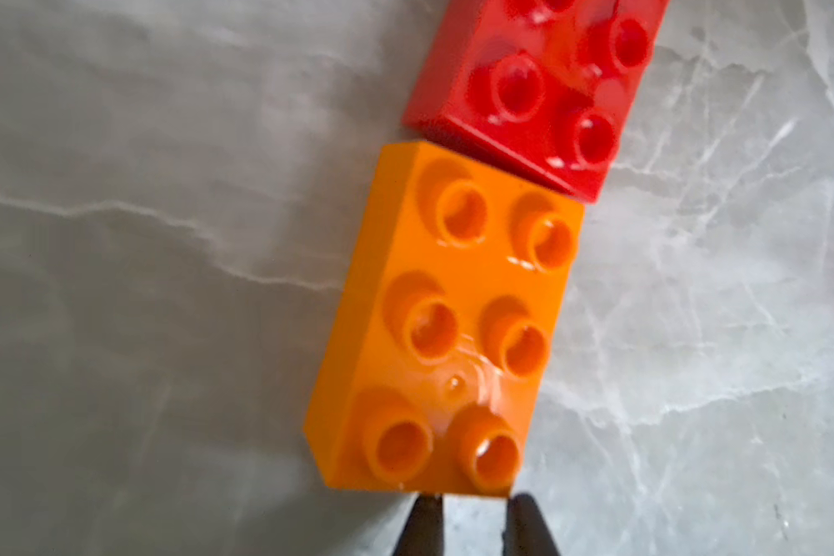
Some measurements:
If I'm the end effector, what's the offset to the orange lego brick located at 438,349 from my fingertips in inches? 0.2 inches left, 1.4 inches up and 0.1 inches forward in the hand's frame.
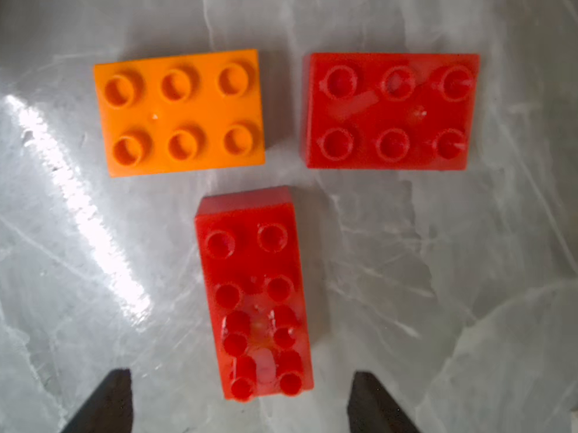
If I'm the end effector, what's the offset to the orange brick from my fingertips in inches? 0.7 inches left, 2.0 inches up and 1.9 inches forward in the hand's frame.
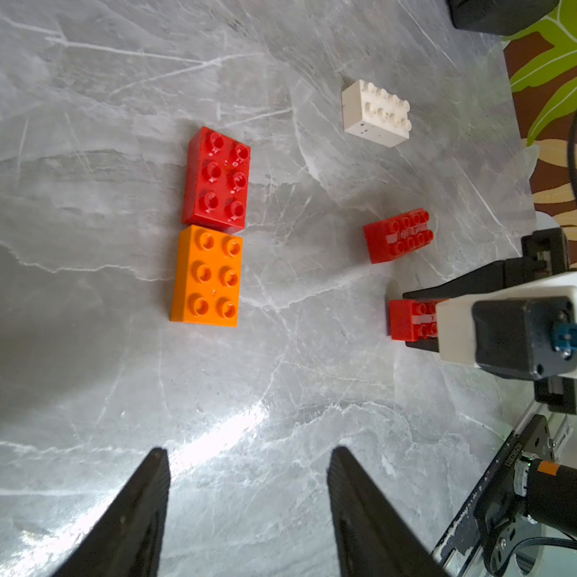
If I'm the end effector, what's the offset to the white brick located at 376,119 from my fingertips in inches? 4.2 inches right, 3.2 inches up and 9.1 inches forward in the hand's frame.
